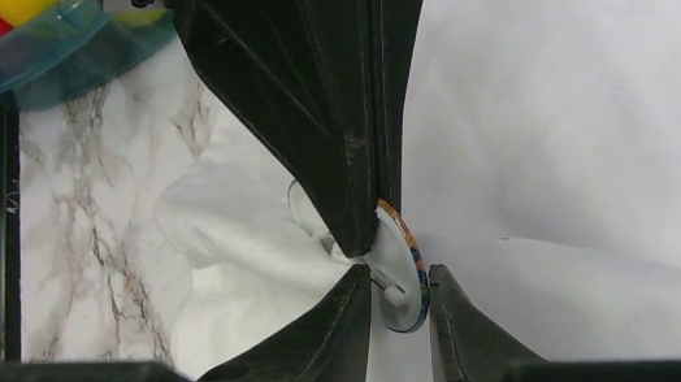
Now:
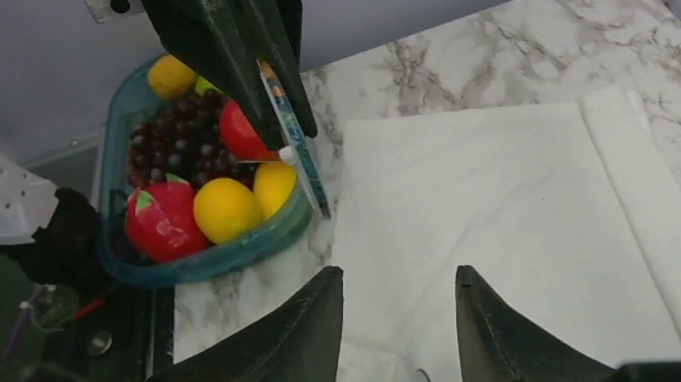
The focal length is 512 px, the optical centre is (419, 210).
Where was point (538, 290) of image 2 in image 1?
[552, 63]
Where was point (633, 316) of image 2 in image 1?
out of view
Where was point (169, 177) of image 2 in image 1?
out of view
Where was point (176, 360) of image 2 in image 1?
[23, 219]
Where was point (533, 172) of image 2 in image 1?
out of view
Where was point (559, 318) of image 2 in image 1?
[588, 107]
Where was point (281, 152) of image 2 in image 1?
moved
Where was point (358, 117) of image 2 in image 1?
out of view
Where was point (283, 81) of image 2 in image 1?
moved
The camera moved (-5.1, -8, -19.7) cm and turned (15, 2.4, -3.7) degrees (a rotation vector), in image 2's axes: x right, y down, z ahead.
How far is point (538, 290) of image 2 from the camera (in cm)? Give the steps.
Same point in image 1: (552, 63)
Lens distortion: small
With the camera's turn undone = (552, 63) rotated by (-15, -2.4, 3.7) degrees = (529, 209)
Parallax in y = 209 - 290 = -81 px
Pixels from centre = 209 - 210 = -1 px
Depth = (focal length · move down - pixels from centre · move ahead) / parallax = (512 · (-8) - (-1) · (-19.7)) / (-81) = (-4096 - 19.7) / (-81) = -4115.7 / (-81) = 50.8 cm
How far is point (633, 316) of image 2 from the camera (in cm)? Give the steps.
Same point in image 1: out of view, so can't triangulate
Depth ≈ 47.3 cm
